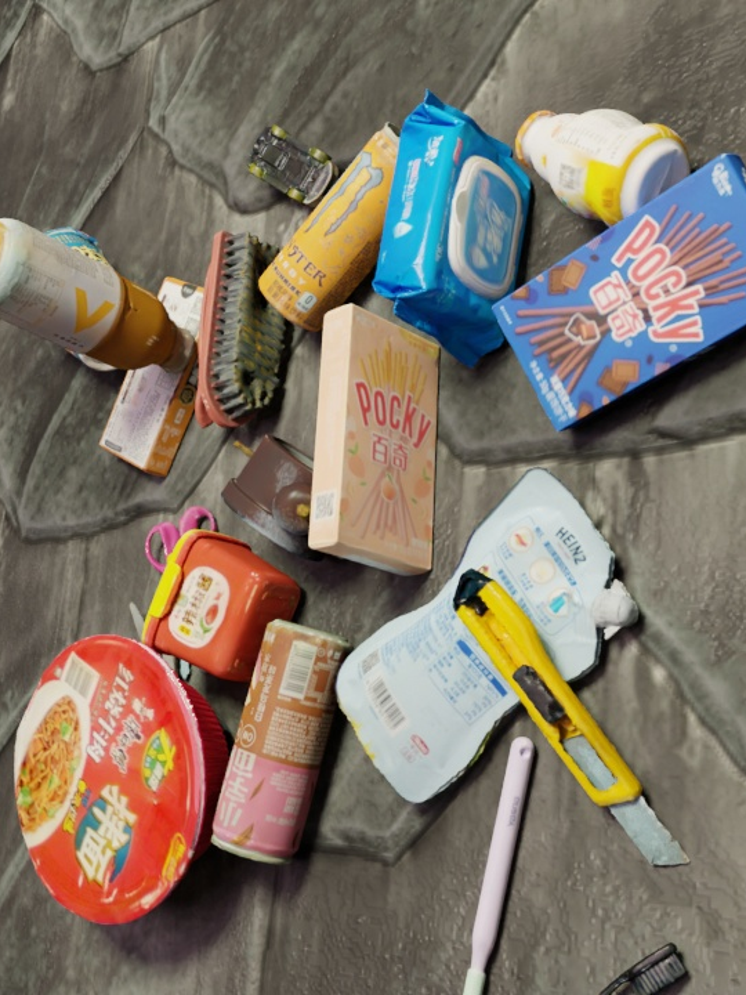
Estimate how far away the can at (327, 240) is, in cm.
89.0
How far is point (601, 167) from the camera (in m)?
0.714
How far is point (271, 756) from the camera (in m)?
0.784
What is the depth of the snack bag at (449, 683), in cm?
73.4
